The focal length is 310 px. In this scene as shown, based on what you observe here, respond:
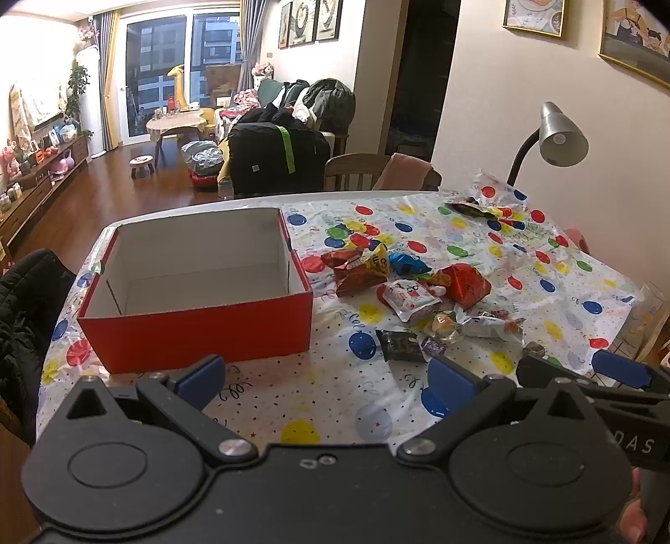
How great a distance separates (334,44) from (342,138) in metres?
0.950

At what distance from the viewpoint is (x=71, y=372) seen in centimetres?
31.3

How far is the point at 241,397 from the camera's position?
34.5 cm

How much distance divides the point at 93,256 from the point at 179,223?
0.859 ft

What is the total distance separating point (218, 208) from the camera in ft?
2.309

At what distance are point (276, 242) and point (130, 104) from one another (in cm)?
493.3

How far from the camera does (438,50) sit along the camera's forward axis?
239.2 cm

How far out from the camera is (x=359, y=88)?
1987mm

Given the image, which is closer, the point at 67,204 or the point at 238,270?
the point at 238,270

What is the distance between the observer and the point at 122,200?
231.5 cm

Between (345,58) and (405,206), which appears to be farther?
(345,58)

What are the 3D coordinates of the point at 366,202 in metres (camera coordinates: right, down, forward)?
(0.098, -0.220, 0.803)

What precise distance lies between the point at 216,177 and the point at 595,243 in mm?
2655

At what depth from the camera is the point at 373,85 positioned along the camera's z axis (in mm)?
1994

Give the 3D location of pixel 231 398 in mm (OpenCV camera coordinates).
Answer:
(-116, 133, 342)

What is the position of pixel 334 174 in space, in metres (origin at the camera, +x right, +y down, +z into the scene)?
(0.019, -0.399, 1.076)

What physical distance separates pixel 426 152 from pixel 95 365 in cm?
375.2

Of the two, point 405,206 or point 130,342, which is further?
point 405,206

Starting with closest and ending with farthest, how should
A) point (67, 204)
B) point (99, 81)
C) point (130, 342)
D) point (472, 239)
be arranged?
point (130, 342)
point (472, 239)
point (67, 204)
point (99, 81)

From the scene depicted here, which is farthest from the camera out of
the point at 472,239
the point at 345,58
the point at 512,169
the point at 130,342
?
the point at 345,58

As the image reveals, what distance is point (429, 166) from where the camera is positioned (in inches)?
42.36

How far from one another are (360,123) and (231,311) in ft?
7.491

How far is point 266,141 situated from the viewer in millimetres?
1856
